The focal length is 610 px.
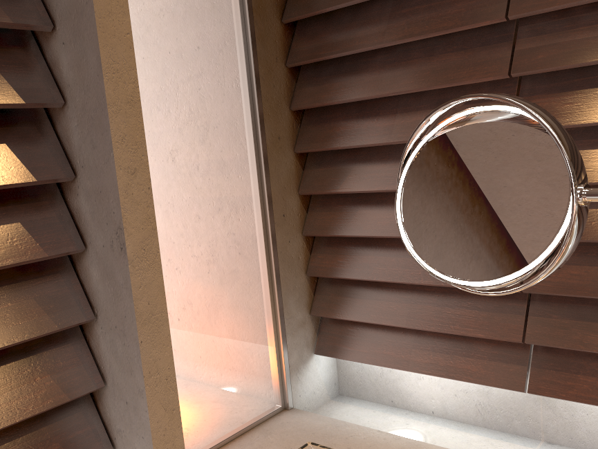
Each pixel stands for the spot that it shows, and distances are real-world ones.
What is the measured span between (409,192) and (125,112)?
1.06m

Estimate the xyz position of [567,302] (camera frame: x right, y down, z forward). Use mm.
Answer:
(947, 276, 2192)

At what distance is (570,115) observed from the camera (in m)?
2.03

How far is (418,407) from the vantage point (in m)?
2.77

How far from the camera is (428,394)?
2.73 metres

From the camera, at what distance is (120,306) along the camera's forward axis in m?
1.55

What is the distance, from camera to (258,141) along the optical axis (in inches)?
103

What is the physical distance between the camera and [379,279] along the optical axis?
8.47 ft

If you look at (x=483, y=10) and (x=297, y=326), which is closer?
(x=483, y=10)

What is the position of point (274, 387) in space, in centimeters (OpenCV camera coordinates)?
(-11, 73, 272)

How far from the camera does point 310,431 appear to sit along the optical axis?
2535mm

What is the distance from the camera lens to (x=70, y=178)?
1571mm

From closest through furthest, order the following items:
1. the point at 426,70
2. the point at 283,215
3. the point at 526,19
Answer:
1. the point at 526,19
2. the point at 426,70
3. the point at 283,215

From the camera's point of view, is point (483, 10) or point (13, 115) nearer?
point (13, 115)

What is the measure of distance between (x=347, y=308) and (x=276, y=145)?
0.79 meters

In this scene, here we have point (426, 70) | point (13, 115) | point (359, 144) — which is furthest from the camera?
point (359, 144)

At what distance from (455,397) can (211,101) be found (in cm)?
161

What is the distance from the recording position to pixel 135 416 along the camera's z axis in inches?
62.7

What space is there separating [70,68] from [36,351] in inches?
28.7

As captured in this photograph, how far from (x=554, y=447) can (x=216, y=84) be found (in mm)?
1928

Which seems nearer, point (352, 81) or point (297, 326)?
point (352, 81)

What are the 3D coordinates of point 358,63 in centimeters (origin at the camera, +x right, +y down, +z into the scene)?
(25, -67, 258)

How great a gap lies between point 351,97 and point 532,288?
1.02 metres
